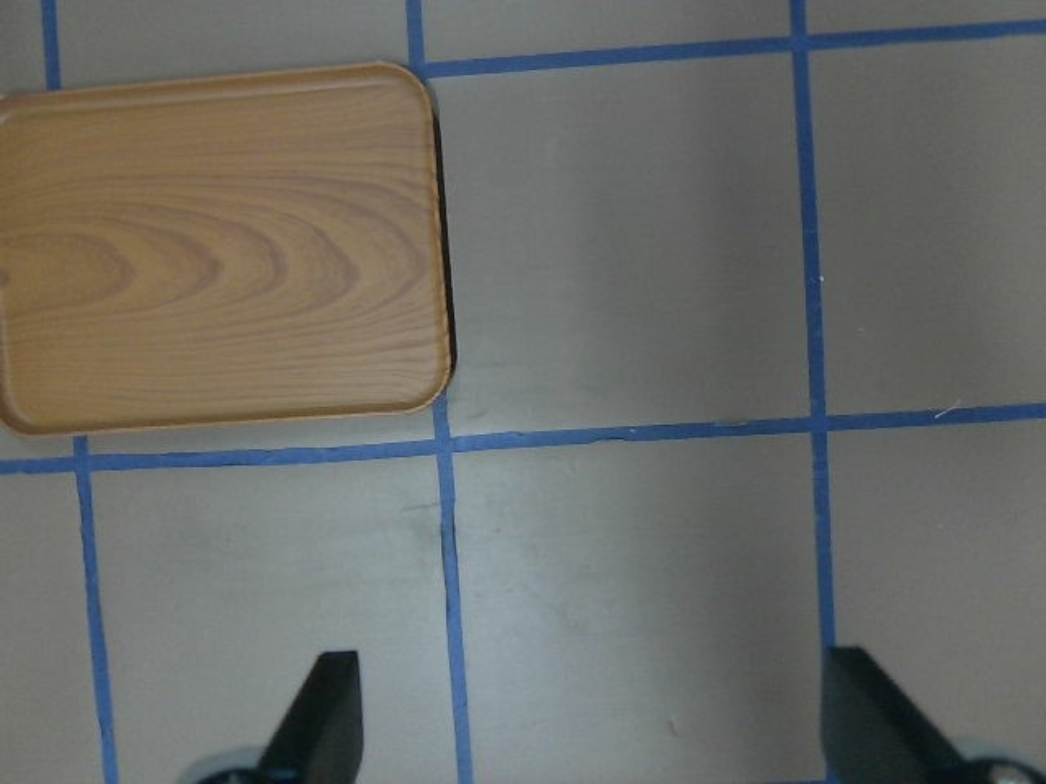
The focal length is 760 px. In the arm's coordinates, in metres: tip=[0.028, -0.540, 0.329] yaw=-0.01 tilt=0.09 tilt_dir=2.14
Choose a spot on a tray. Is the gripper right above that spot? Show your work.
Tray: pixel (223, 249)
Spot straight below the gripper: (571, 464)
Offset right in the image ≈ -0.226 m
Offset up in the image ≈ 0.144 m
Image right, in the arm's axes = (cos(yaw), sin(yaw)) = (cos(-0.01), sin(-0.01)) = (1.000, -0.010)
Image up, in the arm's axes = (-sin(yaw), cos(yaw)) = (0.010, 1.000)
Move = offset right · image right + offset up · image up = -0.226 · (1.000, -0.010) + 0.144 · (0.010, 1.000) = (-0.225, 0.146) m
Goal = tip + move = (0.028, -0.540) + (-0.225, 0.146) = (-0.197, -0.394) m
Distance to move = √((-0.225)² + 0.146²) = 0.268 m
Lined up (within 0.02 m)? 0.268 ≥ 0.02, so no
